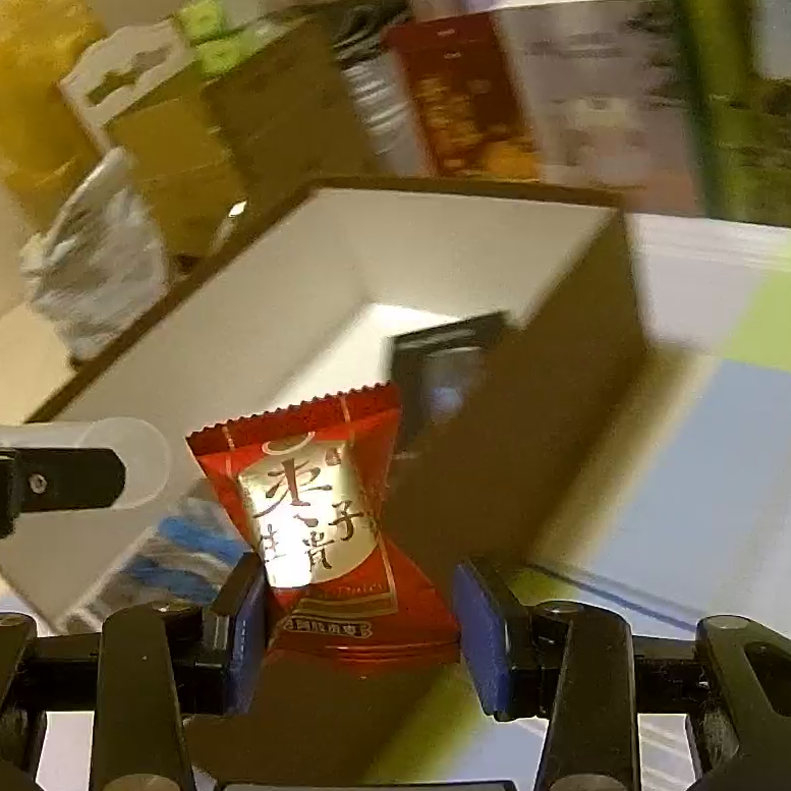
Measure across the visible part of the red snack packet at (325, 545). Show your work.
Actual size ≈ 5.1 cm
Endpoints: (290, 407), (355, 663)
Size in pixels = √((355 - 290)² + (663 - 407)²) = 264 px
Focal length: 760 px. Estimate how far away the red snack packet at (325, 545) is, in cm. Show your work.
Distance = focal length × actual size / size in pixels = 760 × 5.1 / 264 = 14.7 cm
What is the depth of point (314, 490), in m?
0.14
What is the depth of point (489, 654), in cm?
10.0
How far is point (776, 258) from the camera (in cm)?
46.3
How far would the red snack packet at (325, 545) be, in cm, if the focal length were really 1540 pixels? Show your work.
Distance = focal length × actual size / size in pixels = 1540 × 5.1 / 264 = 29.7 cm
